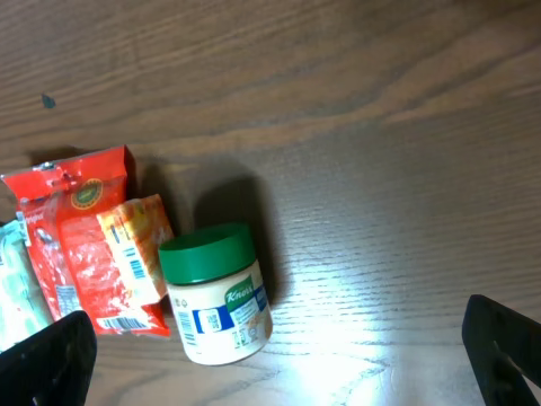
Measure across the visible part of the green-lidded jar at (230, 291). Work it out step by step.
True size ≈ 6.2 cm
Edges: (173, 307), (262, 283)
Size in pixels = √((262 - 173)² + (307 - 283)²) = 92 px
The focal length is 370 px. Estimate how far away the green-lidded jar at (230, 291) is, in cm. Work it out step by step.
Depth = focal length · true size / size in pixels = 370 · 6.2 / 92 = 24.9 cm
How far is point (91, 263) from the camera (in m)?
0.28
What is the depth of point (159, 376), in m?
0.34
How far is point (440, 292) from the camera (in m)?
0.26
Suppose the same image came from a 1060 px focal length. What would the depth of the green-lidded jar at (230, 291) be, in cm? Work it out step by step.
Depth = focal length · true size / size in pixels = 1060 · 6.2 / 92 = 71.4 cm
